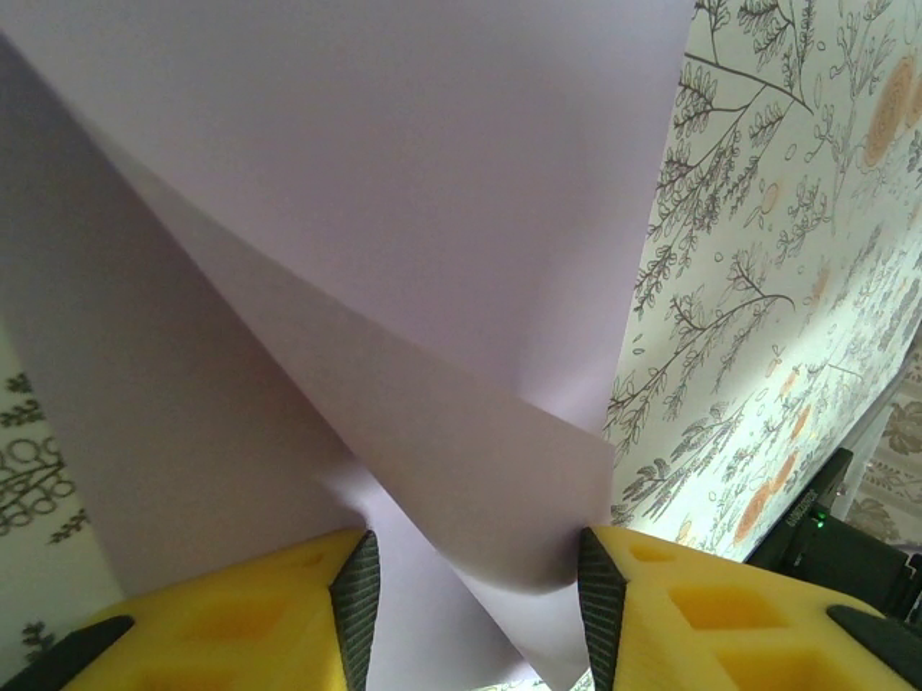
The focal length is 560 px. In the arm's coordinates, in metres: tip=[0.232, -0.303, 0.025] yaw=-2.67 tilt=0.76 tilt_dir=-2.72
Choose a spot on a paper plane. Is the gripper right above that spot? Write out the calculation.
Paper plane: at (432, 216)
Going straight down, the gripper lands at: (441, 523)
Gap right in the picture ~ 0.004 m
Gap up in the picture ~ 0.053 m
Picture right, in the arm's axes = (cos(yaw), sin(yaw)) = (cos(-2.67), sin(-2.67)) = (-0.891, -0.454)
Picture up, in the arm's axes = (-sin(yaw), cos(yaw)) = (0.454, -0.891)
Move = gap right * picture right + gap up * picture up = 0.004 * (-0.891, -0.454) + 0.053 * (0.454, -0.891) = (0.020, -0.049) m
Goal = tip + move = (0.232, -0.303) + (0.020, -0.049) = (0.252, -0.352) m
Distance to move = sqrt(0.020**2 + (-0.049)**2) = 0.053 m
Lined up (within 0.02 m)? 0.053 >= 0.02, so no
